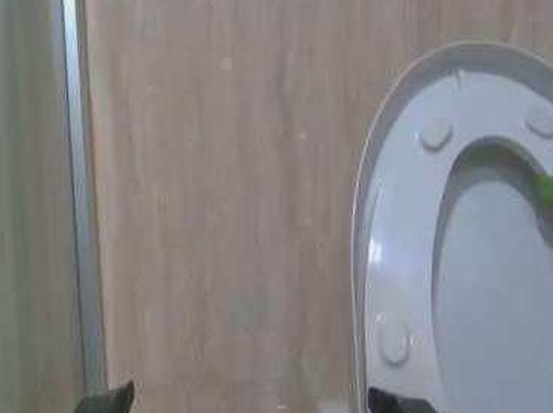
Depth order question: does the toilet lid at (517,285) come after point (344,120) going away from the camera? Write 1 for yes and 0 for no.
0
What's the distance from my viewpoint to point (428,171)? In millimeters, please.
651
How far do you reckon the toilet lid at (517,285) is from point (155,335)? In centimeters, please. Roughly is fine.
60
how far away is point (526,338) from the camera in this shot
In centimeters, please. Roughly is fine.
65
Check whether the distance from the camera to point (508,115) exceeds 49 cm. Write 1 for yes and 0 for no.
1
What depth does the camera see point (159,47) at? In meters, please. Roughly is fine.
0.93
